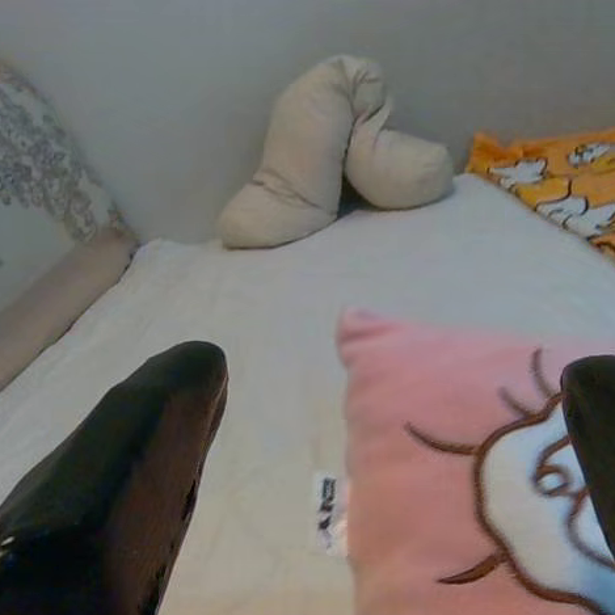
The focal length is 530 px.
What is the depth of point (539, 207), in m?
0.884
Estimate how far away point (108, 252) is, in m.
1.194
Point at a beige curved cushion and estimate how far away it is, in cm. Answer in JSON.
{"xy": [328, 151], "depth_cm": 105.1}
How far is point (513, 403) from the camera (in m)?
0.222
